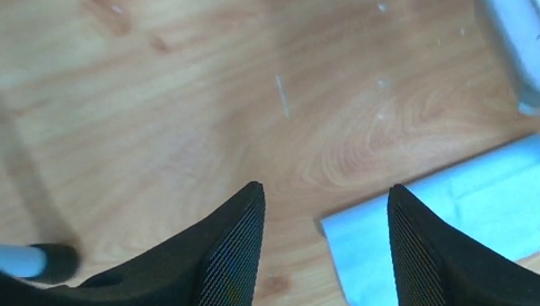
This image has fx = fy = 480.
Which is nearest the camera out of point (x=249, y=284) and point (x=215, y=35)?
Options: point (x=249, y=284) | point (x=215, y=35)
point (x=249, y=284)
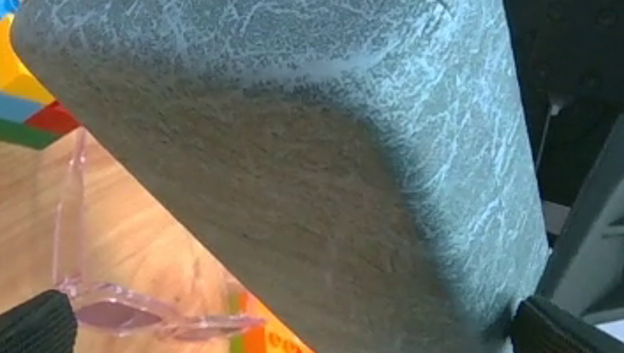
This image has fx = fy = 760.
Which is nearest the camera out of point (x=561, y=6) and point (x=318, y=157)?
Options: point (x=318, y=157) | point (x=561, y=6)
point (x=318, y=157)
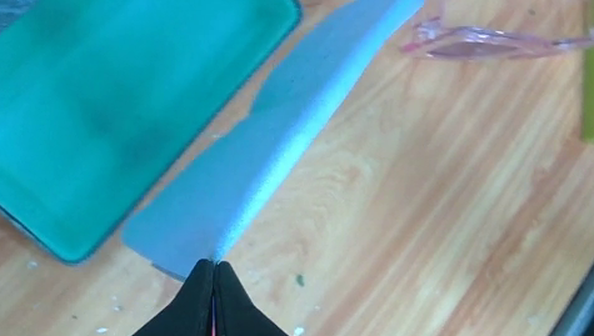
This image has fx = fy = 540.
Which is nearest the camera out of point (x=468, y=210) and point (x=284, y=327)?
Options: point (x=468, y=210) | point (x=284, y=327)
point (x=284, y=327)
